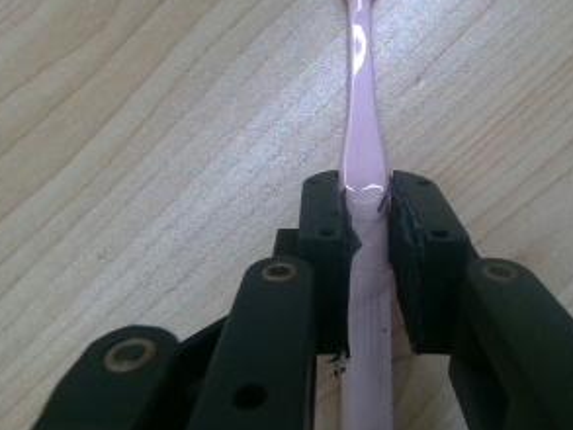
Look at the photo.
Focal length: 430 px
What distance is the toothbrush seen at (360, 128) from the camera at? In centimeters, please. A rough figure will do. The range from the camera to the toothbrush seen at (360, 128) is 11 cm.
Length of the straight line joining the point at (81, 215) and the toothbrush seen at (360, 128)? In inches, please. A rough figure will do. Measured in 3D, the distance from the point at (81, 215) to the toothbrush seen at (360, 128) is 3 in.
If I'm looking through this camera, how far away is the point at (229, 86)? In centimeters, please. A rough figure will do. Along the camera's viewing axis, the point at (229, 86) is 12 cm out.
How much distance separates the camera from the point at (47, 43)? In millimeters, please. The z-distance from the camera to the point at (47, 43) is 125 mm.
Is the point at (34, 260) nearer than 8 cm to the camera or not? no
